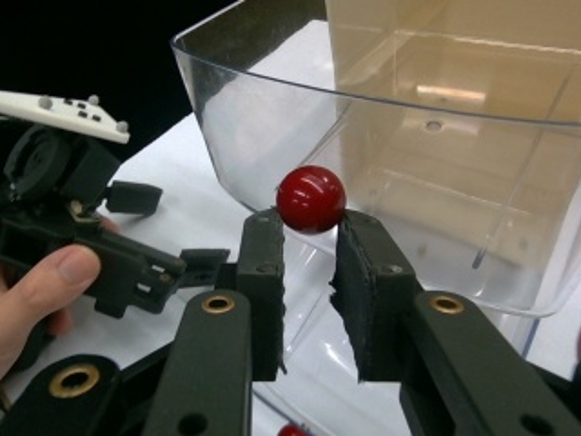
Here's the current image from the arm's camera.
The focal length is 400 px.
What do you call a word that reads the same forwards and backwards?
It is called a palindrome.
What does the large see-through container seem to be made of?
Clear plastic
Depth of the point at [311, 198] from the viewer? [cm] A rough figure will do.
10
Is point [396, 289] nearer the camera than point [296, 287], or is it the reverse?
point [396, 289]
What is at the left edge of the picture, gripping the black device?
It is a person's hand.
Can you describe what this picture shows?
A dark gripper holds a shiny red ball in front of a clear bin, while a hand at the left holds another black device over a white surface.
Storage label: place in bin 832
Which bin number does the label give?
Bin 832
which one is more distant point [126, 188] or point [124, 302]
point [126, 188]
